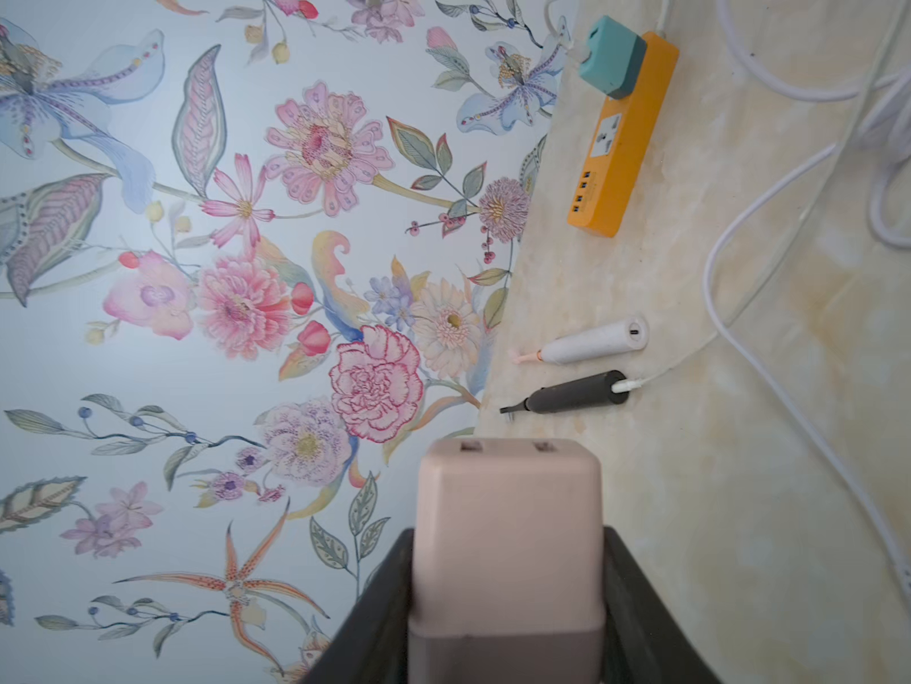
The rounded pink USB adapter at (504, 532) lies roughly 22 millimeters from the fingertips.
